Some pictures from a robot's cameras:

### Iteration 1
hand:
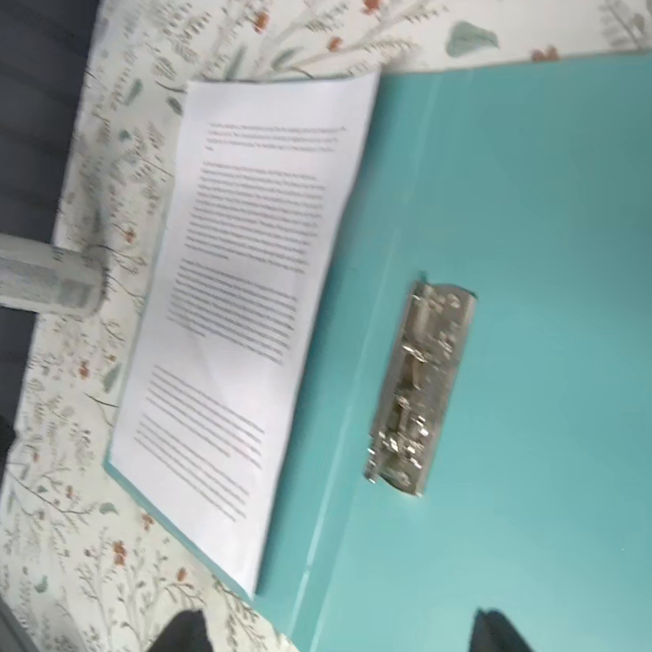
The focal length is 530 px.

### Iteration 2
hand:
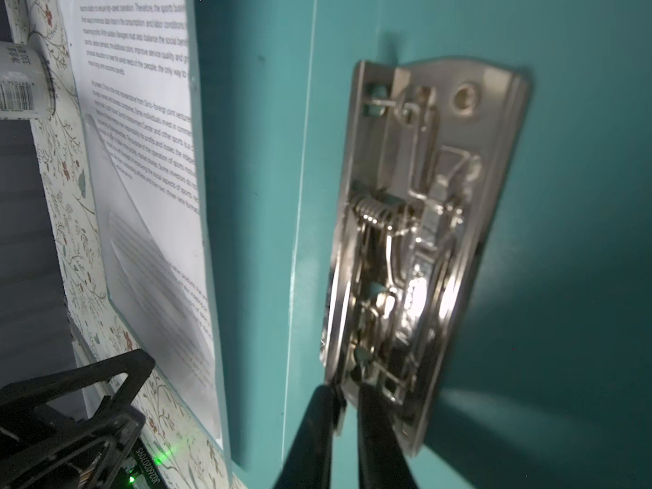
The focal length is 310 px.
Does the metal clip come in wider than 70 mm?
no
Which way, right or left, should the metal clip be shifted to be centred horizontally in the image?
left
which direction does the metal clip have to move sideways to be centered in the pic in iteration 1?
left
